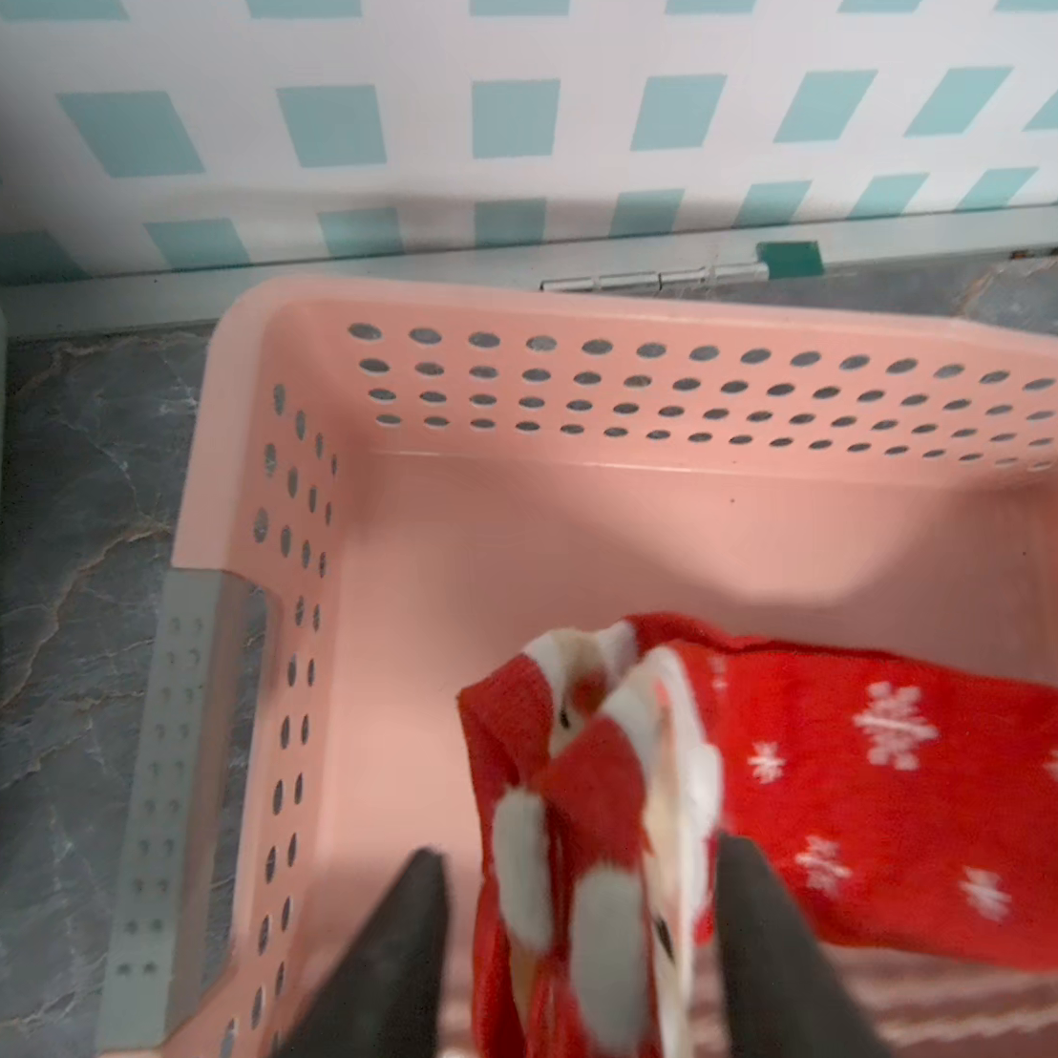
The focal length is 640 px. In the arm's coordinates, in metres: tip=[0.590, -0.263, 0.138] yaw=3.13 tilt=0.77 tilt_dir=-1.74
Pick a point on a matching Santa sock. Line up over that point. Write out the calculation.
Matching Santa sock: at (965, 816)
Spot straight below the gripper: (522, 805)
Error right in the picture ≈ 0.140 m
Error up in the picture ≈ -0.003 m
Picture right, in the arm's axes = (cos(yaw), sin(yaw)) = (cos(3.13), sin(3.13)) = (-1.000, 0.012)
Picture up, in the arm's axes = (-sin(yaw), cos(yaw)) = (-0.012, -1.000)
Move = error right × picture right + error up × picture up = 0.140 × (-1.000, 0.012) + (-0.003) × (-0.012, -1.000) = (-0.140, 0.005) m
Target = tip + move = (0.590, -0.263) + (-0.140, 0.005) = (0.450, -0.258) m
Distance to move = √((-0.140)² + 0.005²) = 0.140 m
Lined up before the move (within 0.02 m)? 0.140 ≥ 0.02, so no
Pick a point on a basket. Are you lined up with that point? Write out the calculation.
Basket: at (476, 470)
Spot straight below the gripper: (522, 805)
Error right in the picture ≈ -0.019 m
Error up in the picture ≈ 0.104 m
Picture right, in the arm's axes = (cos(yaw), sin(yaw)) = (cos(3.13), sin(3.13)) = (-1.000, 0.012)
Picture up, in the arm's axes = (-sin(yaw), cos(yaw)) = (-0.012, -1.000)
Move = error right × picture right + error up × picture up = -0.019 × (-1.000, 0.012) + 0.104 × (-0.012, -1.000) = (0.018, -0.104) m
Target = tip + move = (0.590, -0.263) + (0.018, -0.104) = (0.608, -0.367) m
Distance to move = √(0.018² + (-0.104)²) = 0.106 m
Lined up (within 0.02 m)? 0.106 ≥ 0.02, so no
